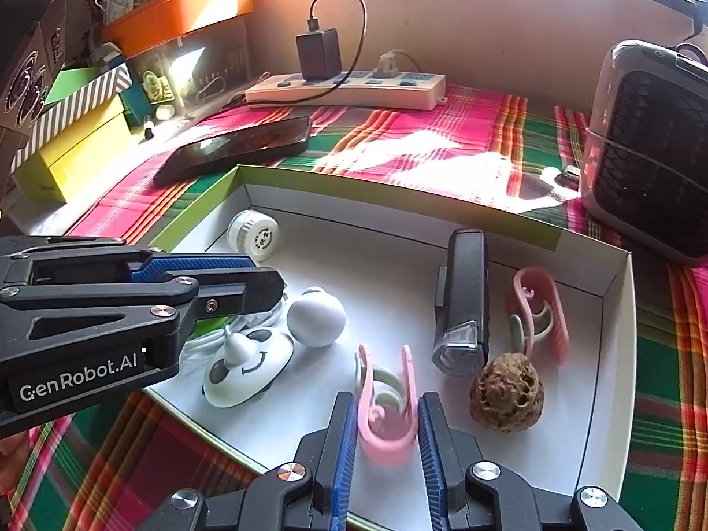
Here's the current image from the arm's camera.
Prompt: If the brown walnut-like ball @ 506,394 were exchanged with the white ball @ 317,319, would the brown walnut-like ball @ 506,394 have to travel rightward in the camera's view?
Response: No

Prompt: A speaker who always confuses left and right asks for 'the left one' of the pink clip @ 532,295 and the white ball @ 317,319 in this picture. Which do they actually want, the pink clip or the white ball @ 317,319?
Response: The pink clip

Prompt: Should the operator aim the camera further left or right to push the brown walnut-like ball @ 506,394 out of the frame sooner?
Response: Left

